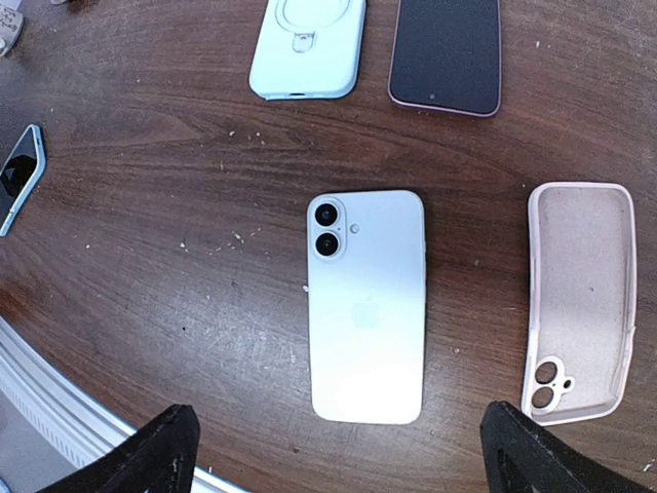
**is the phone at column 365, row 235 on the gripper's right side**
yes

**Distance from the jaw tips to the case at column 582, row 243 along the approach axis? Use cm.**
10.0 cm ahead.

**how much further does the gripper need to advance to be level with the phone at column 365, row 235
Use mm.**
Roughly 128 mm.

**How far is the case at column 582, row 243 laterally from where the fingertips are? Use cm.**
15.1 cm to the right, approximately.

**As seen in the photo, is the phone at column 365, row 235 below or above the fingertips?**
In the photo, the phone at column 365, row 235 is above the fingertips.

